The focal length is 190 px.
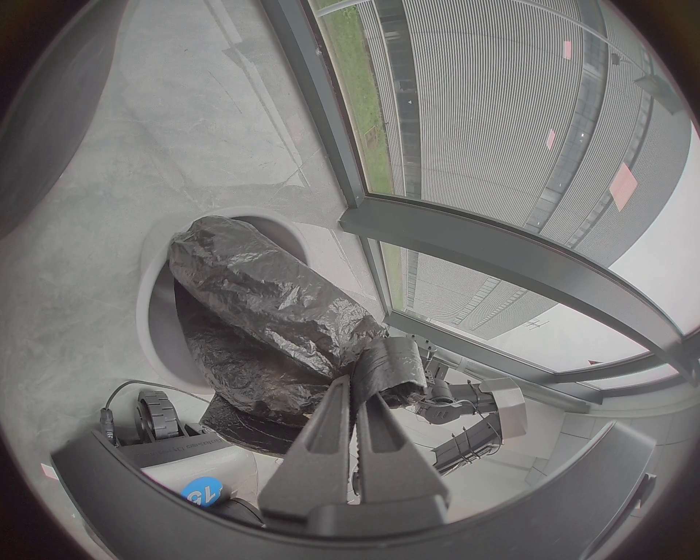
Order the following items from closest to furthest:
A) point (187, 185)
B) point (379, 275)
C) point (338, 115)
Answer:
point (187, 185)
point (338, 115)
point (379, 275)

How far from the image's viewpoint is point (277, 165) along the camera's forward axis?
1.311 feet

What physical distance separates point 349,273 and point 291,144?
63.3cm

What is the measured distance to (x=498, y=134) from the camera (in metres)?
0.301

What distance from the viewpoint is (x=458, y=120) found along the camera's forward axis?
13.02 inches

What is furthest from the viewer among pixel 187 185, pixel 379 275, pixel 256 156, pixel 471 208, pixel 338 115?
pixel 379 275

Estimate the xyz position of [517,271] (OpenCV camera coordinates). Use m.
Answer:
(0.491, -0.028, 0.442)

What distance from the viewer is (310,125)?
419 millimetres

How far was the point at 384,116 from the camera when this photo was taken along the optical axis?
41.4 centimetres

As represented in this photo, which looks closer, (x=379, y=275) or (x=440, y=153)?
(x=440, y=153)

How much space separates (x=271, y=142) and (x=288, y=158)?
0.064 m

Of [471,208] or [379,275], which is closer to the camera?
[471,208]

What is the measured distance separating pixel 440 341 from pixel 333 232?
1.680m

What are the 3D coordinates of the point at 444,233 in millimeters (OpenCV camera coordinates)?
(300, -150, 554)

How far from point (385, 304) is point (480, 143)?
1421 millimetres

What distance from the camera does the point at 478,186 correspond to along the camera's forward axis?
1.498ft

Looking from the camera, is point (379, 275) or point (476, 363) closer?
point (379, 275)

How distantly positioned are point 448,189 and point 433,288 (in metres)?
0.801

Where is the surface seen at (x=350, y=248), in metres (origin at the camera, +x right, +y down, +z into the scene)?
(0.005, -0.147, 0.857)

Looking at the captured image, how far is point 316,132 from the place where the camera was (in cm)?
44.6

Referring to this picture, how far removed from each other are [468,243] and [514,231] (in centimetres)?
18.6

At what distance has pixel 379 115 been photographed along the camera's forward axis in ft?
1.366

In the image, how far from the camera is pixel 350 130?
48.7cm
